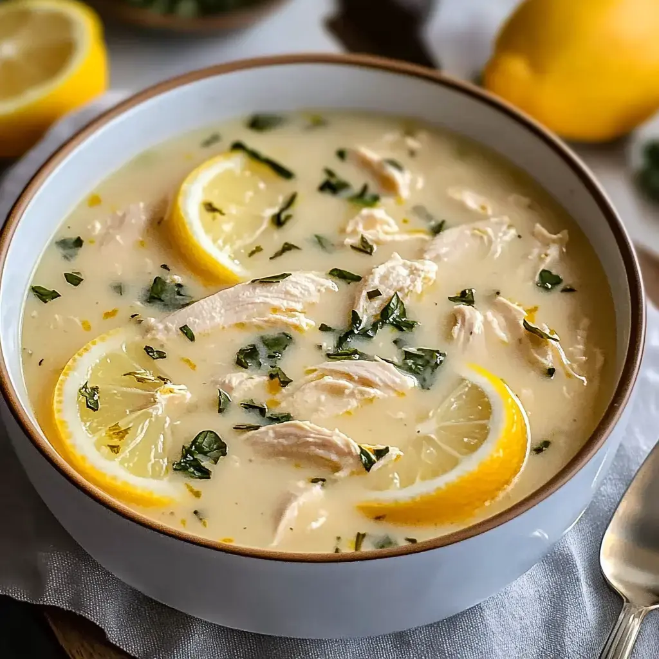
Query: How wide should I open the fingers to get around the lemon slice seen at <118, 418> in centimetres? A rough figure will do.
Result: 5 cm wide.
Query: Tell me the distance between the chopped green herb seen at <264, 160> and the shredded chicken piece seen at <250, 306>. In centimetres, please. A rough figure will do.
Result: About 6 cm, straight-line.
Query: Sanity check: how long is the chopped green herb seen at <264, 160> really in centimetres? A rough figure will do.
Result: Around 2 cm long.
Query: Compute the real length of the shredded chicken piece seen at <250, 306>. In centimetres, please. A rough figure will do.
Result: It's 6 cm long.
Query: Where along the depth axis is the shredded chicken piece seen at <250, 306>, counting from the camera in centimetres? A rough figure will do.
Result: 38 cm from the camera.
